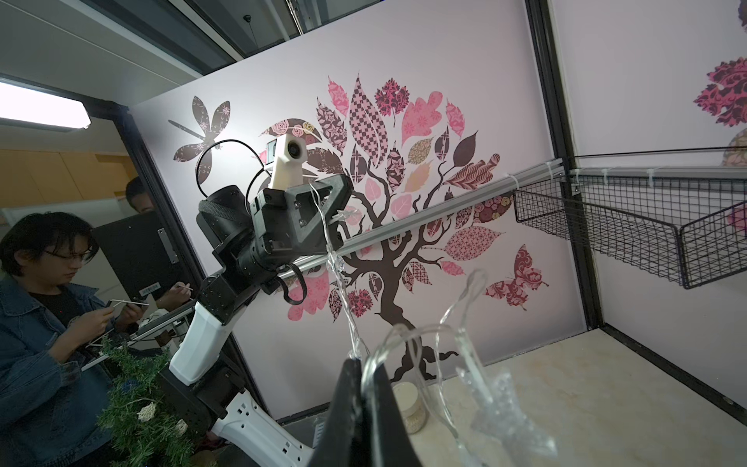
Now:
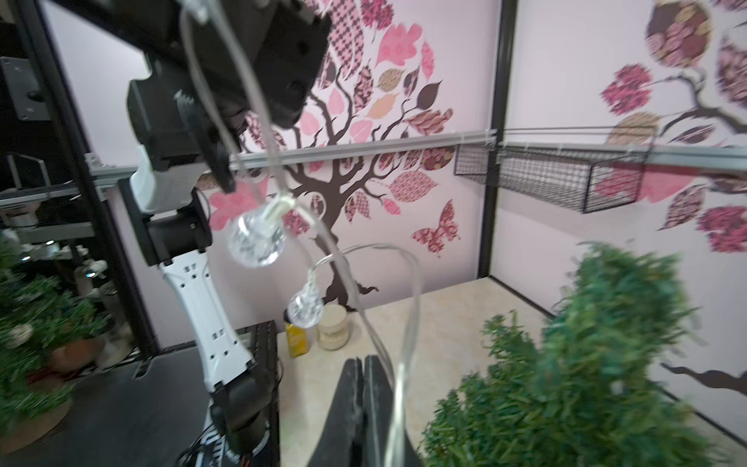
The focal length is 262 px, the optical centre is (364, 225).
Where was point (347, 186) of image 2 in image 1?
[400, 260]
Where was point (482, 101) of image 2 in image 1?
[535, 132]
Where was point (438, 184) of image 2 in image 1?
[502, 233]
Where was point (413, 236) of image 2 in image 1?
[485, 292]
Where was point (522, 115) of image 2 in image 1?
[590, 137]
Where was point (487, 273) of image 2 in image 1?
[599, 322]
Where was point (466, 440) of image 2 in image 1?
out of view
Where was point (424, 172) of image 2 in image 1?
[481, 225]
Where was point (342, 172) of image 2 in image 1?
[392, 247]
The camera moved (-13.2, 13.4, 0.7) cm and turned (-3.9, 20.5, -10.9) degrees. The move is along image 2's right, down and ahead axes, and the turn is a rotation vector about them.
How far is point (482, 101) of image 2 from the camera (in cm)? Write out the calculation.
In image 1: (535, 132)
Lens distortion: small, but non-square pixels can throw off triangulation
Depth ≈ 78.4 cm
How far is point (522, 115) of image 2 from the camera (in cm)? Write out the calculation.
In image 1: (590, 137)
Lens distortion: small, but non-square pixels can throw off triangulation
Depth ≈ 73.4 cm
